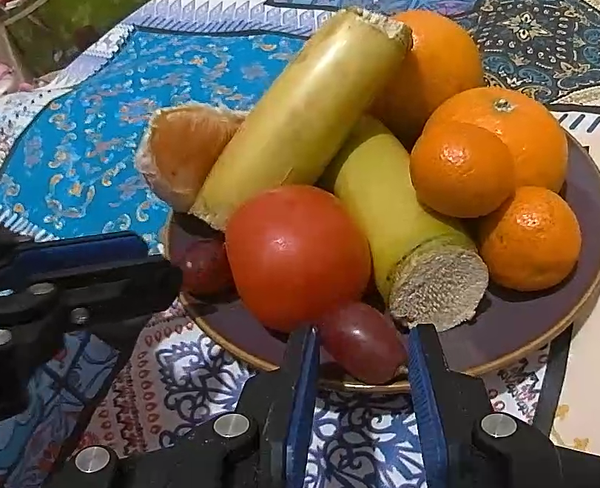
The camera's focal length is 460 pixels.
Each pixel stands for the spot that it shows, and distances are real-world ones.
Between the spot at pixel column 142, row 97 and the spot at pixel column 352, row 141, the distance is 221 mm.
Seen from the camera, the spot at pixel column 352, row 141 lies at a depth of 183 mm.
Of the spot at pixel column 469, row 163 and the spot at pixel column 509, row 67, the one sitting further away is the spot at pixel column 509, row 67.
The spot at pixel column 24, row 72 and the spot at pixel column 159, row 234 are 1673 mm apart.
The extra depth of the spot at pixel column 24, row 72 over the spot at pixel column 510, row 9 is 1133 mm.
